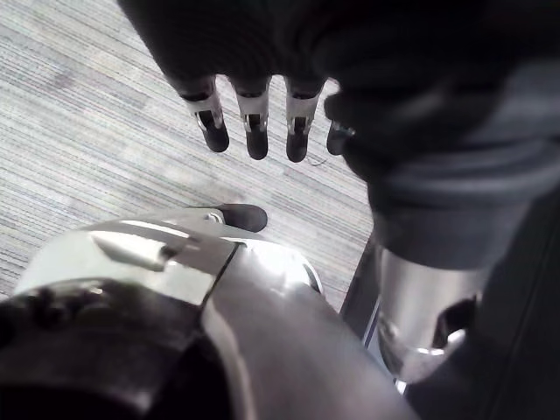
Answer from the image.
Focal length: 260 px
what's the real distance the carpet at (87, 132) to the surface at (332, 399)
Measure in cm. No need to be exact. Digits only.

62

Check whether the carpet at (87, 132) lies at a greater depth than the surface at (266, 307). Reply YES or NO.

YES

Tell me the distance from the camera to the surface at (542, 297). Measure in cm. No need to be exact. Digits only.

52

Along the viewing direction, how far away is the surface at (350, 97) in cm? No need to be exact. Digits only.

6

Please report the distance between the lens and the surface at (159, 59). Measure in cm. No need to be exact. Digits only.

9

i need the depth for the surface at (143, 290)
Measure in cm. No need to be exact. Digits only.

11

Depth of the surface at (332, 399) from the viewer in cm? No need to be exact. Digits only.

8

